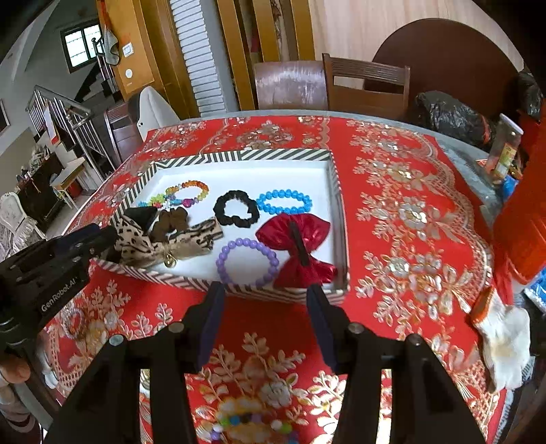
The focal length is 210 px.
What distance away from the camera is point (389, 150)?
0.346 metres

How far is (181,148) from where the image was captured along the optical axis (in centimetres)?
46.4

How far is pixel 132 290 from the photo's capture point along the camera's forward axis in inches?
8.84

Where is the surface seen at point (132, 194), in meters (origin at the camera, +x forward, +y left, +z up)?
(0.312, 0.231, 0.068)

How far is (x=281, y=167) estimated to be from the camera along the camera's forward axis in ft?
1.080

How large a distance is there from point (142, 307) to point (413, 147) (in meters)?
0.573

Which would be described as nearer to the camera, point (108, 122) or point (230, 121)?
point (230, 121)

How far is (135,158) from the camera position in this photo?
0.498 m

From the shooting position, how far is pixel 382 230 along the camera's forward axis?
23.1 cm

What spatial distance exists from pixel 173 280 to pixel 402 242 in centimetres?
26.6

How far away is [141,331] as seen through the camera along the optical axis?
18.9 cm

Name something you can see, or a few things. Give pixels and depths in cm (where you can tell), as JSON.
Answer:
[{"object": "striped tray", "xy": [338, 191], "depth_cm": 23.9}, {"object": "white glove", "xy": [502, 345]}, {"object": "jar", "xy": [505, 150]}, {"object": "red bow", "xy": [297, 246], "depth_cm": 20.8}, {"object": "black scrunchie", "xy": [236, 207], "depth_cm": 28.7}, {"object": "leopard bow", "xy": [160, 244], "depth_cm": 23.4}]

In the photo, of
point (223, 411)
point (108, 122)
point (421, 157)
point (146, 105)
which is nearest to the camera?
point (223, 411)

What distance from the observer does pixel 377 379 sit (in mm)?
47

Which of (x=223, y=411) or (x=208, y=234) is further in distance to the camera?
(x=208, y=234)

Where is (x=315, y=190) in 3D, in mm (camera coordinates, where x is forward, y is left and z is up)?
(290, -74, 62)

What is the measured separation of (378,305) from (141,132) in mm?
1191

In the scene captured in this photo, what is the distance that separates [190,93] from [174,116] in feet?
0.786
